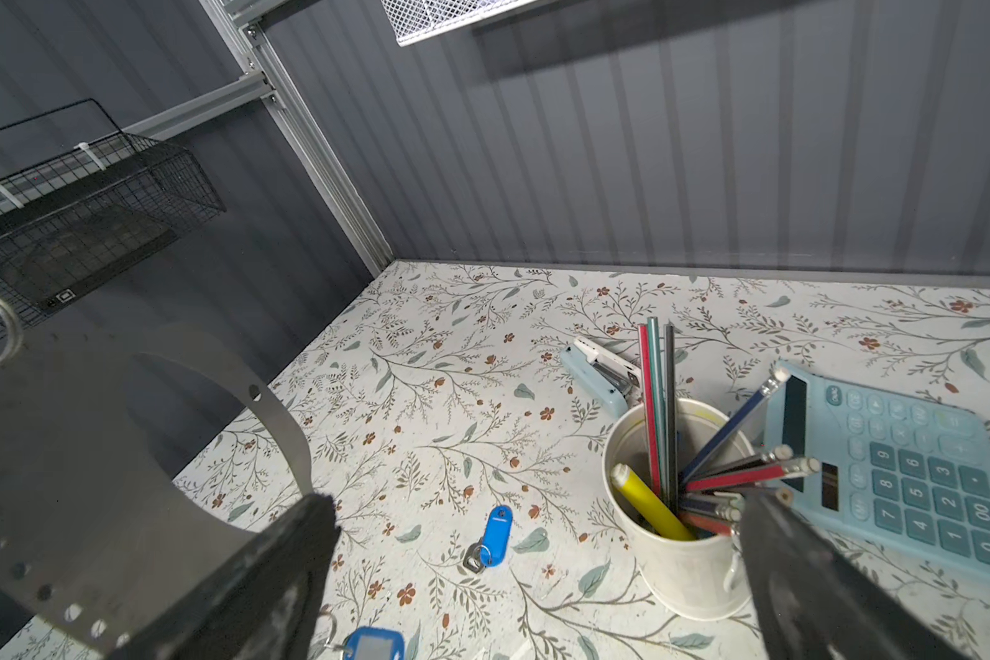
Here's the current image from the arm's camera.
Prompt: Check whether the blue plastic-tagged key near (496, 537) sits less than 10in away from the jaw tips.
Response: No

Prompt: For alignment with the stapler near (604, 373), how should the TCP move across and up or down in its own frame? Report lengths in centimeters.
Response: The gripper should go 7.6cm to the right and 20.7cm down.

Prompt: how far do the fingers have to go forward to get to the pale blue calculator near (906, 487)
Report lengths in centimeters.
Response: I'd say 13.7cm.

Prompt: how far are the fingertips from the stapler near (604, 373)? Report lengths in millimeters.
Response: The stapler near (604, 373) is 374mm away.

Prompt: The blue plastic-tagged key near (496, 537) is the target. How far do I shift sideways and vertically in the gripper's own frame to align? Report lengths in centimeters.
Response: Go 3.6cm to the left and 28.2cm down.

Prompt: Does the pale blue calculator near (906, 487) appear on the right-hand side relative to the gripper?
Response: Yes

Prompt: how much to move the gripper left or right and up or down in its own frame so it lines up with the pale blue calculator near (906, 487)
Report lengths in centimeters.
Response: Move 26.2cm to the right and 16.9cm down.

